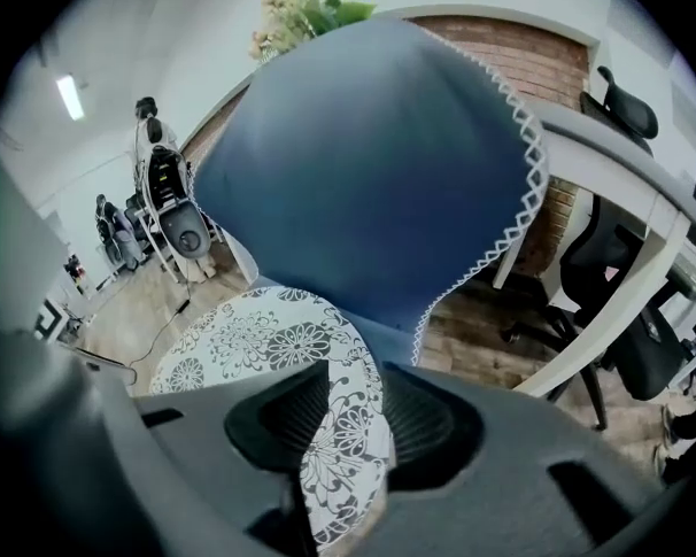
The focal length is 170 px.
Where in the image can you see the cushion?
(335,438)

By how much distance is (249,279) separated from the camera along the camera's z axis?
69.4 cm

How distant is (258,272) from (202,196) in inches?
7.93

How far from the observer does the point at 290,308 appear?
266 mm

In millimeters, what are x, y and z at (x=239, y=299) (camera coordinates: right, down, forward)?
(-212, 40, 308)

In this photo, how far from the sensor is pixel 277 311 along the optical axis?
266 millimetres

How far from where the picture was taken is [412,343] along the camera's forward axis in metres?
0.261

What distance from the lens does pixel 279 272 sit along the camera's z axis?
31.4 centimetres

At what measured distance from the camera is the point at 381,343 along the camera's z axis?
10.29 inches

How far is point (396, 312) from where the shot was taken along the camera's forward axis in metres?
0.255

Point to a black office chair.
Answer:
(648, 358)

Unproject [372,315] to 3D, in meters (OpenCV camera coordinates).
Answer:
(0.040, 0.060, 0.277)

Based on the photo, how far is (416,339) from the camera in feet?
0.873
